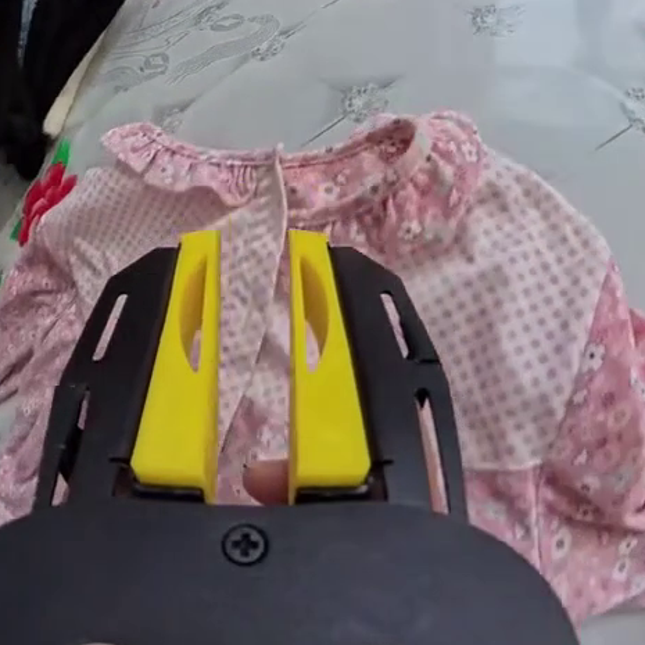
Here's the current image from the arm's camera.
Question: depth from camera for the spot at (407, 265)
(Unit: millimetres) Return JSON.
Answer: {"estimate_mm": 211}

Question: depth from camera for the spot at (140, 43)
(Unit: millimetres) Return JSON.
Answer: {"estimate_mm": 352}

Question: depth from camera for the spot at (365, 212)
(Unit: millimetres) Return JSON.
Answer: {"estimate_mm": 210}

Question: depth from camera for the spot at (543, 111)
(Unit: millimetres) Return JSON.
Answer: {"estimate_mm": 201}

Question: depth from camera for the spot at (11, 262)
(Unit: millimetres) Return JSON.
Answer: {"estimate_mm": 395}

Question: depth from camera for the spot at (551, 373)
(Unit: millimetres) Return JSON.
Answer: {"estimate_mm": 169}

